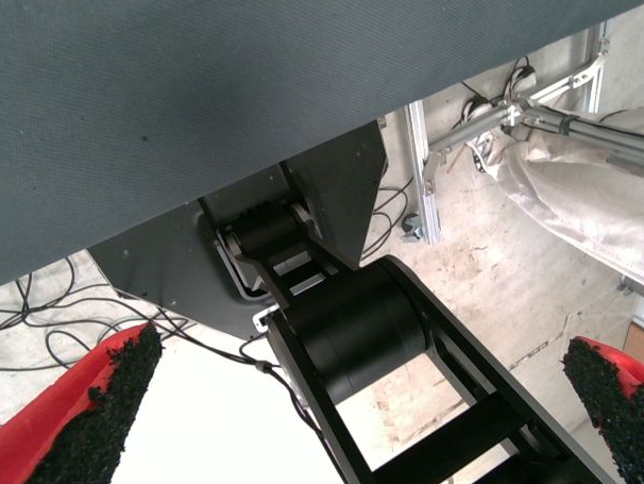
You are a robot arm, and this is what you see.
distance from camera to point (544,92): 51.1 inches.
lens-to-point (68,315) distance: 42.5 inches.
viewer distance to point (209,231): 32.3 inches.
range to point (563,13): 7.3 inches.
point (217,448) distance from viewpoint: 59.7 inches.
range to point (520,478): 14.3 inches.
